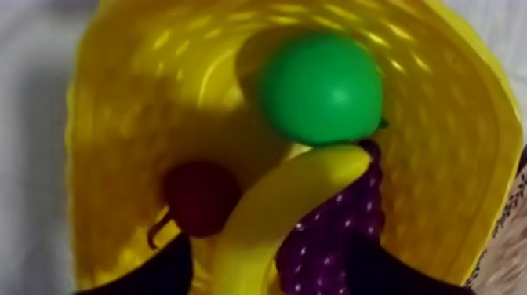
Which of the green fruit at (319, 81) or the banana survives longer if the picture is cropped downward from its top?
the banana

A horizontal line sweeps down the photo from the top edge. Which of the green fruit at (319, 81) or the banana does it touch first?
the green fruit

